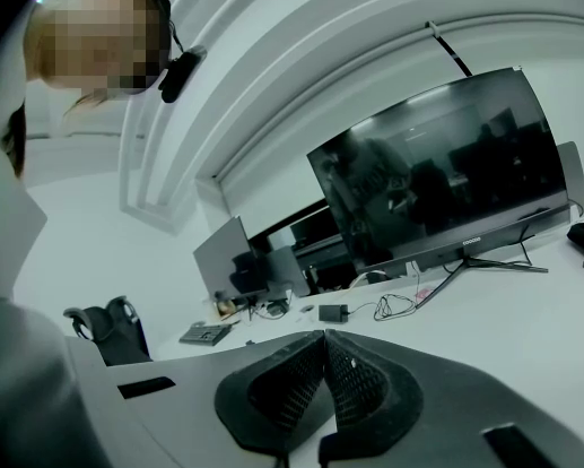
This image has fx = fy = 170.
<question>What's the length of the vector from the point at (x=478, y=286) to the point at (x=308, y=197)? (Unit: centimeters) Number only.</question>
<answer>83.7</answer>
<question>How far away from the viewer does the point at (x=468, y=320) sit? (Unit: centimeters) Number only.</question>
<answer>18.2</answer>
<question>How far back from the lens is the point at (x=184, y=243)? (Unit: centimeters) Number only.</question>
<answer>159.1</answer>
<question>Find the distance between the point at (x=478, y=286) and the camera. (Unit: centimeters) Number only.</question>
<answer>23.0</answer>
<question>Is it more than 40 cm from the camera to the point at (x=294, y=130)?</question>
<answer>yes</answer>
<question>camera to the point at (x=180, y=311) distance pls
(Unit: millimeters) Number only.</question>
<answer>1551</answer>
